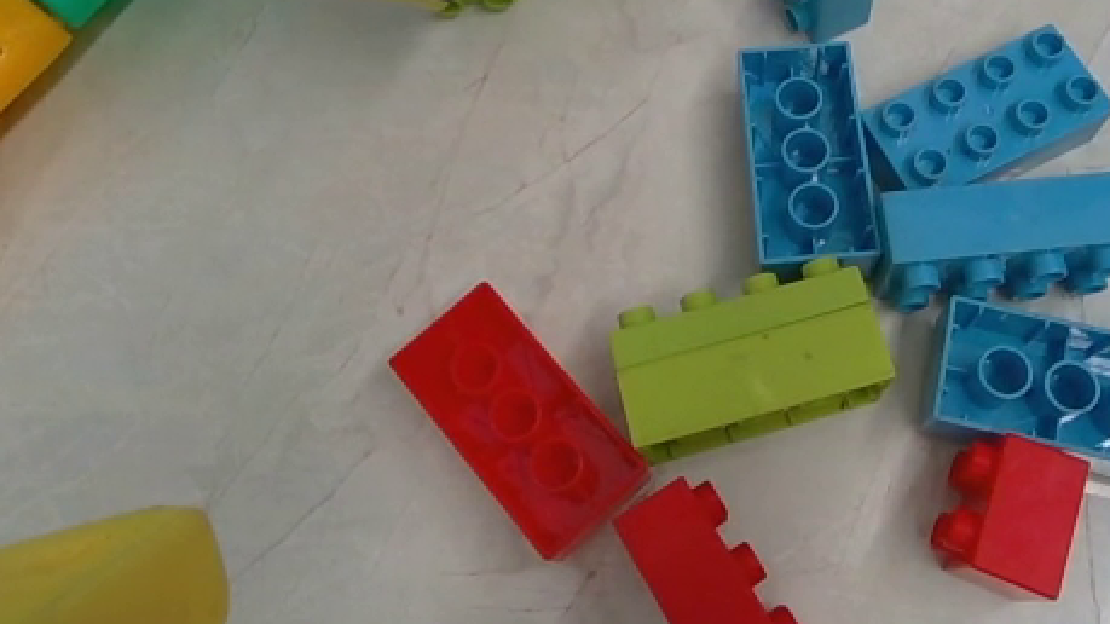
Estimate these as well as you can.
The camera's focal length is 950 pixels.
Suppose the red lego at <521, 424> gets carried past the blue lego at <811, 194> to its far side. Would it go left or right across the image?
right
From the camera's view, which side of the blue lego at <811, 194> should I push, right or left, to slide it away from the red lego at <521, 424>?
left
